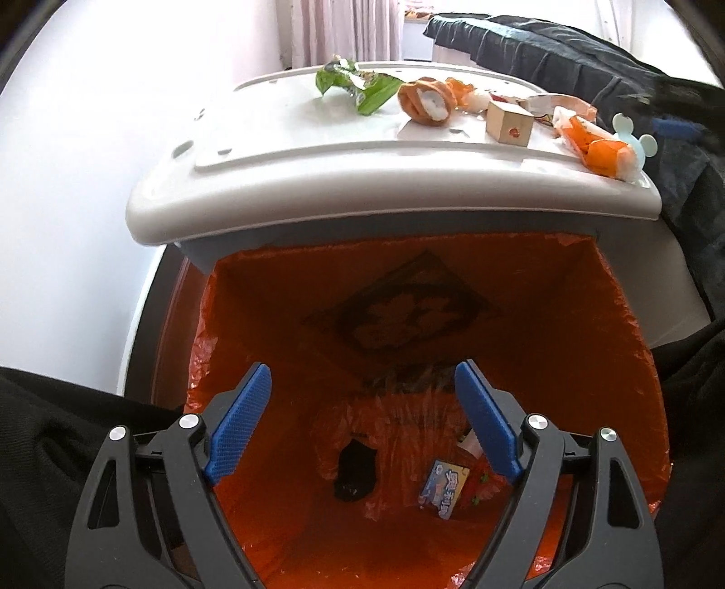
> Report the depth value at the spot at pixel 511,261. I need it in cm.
It's about 23.2 centimetres away.
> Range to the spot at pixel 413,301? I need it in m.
I'd estimate 0.271 metres.
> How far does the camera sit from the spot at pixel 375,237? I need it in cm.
Estimated at 21.2 centimetres.
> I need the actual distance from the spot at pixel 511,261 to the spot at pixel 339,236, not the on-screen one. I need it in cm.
Straight line: 15.8 centimetres.
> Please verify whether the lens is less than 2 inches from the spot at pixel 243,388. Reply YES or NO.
NO
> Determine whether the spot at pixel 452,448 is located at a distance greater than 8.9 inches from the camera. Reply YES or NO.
YES
